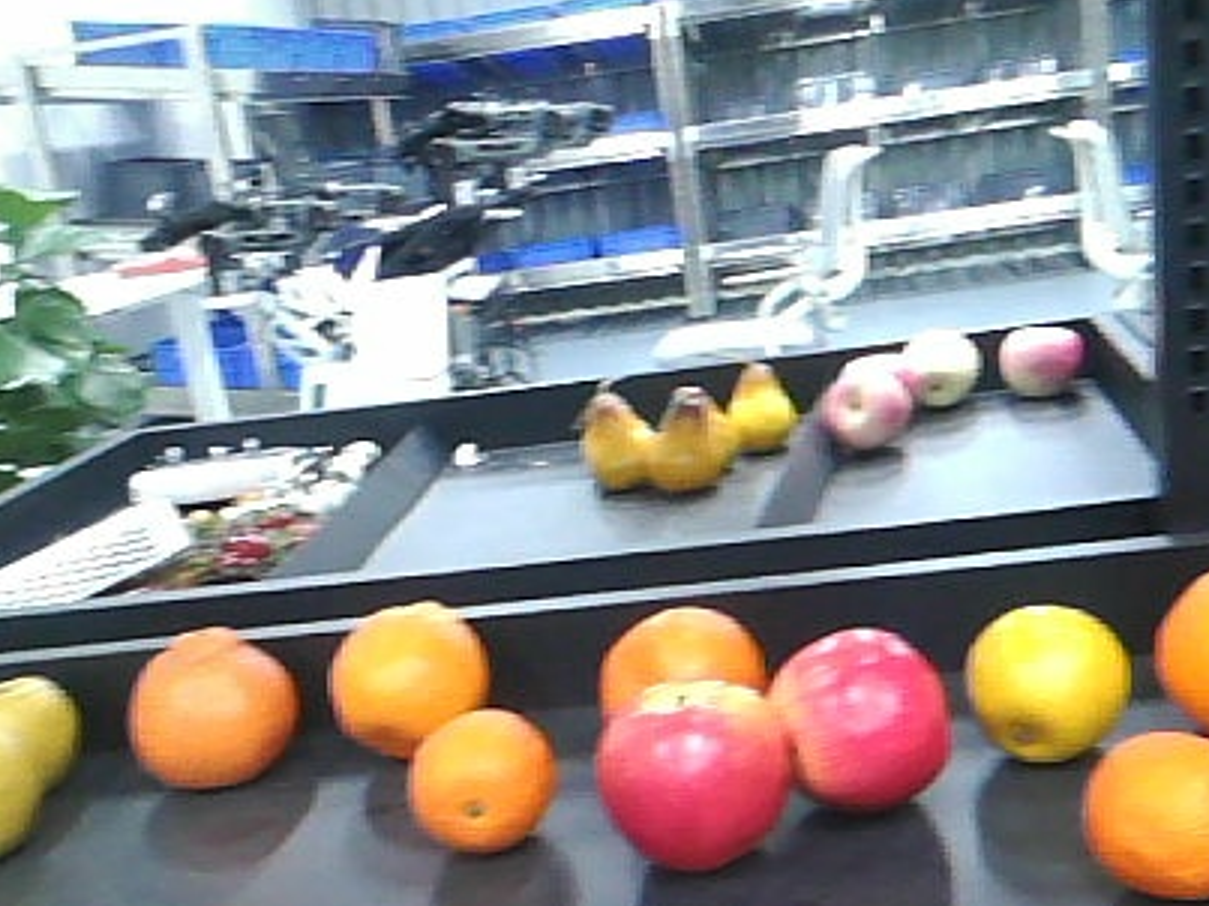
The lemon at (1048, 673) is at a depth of 0.77 meters.
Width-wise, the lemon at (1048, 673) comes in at 0.08 meters.
